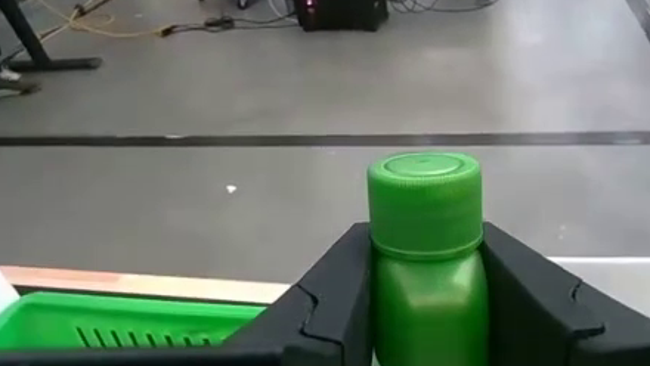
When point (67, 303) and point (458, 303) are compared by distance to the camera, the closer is point (458, 303).
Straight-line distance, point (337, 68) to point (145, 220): 1.12 m.
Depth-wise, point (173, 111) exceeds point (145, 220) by 0.57 m.
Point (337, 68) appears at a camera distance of 2.30 m.
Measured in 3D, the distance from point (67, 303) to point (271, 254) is 1.29 m.
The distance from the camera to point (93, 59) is 2.86 m.
